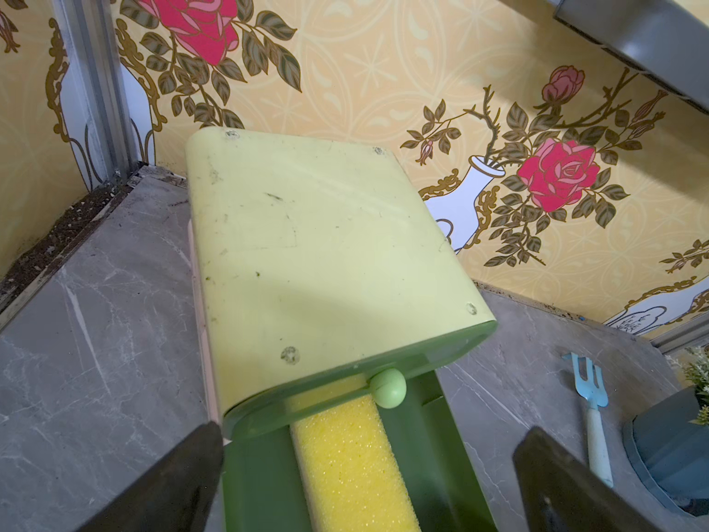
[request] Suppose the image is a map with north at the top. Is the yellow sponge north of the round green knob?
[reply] no
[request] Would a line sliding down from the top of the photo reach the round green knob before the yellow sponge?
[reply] yes
